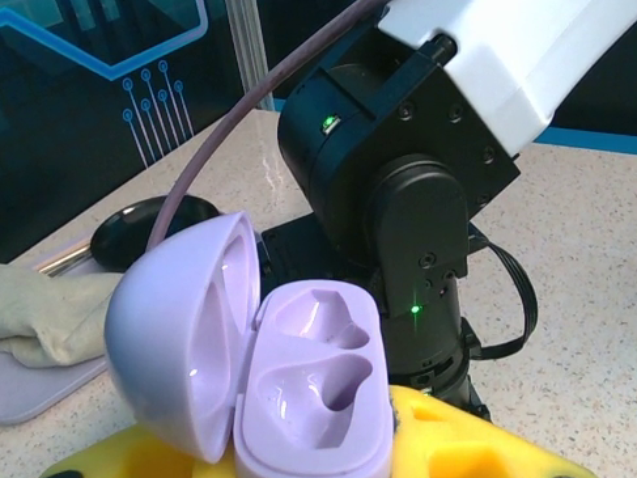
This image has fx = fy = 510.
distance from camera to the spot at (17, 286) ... 20 inches
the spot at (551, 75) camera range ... 7 inches
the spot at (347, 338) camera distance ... 3 inches
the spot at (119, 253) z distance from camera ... 22 inches
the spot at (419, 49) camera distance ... 6 inches
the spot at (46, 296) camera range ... 20 inches
